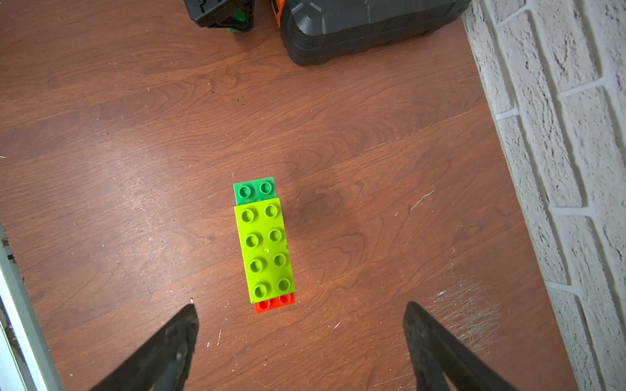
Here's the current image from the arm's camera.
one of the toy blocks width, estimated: 1.2 inches
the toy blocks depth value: 5.9 inches
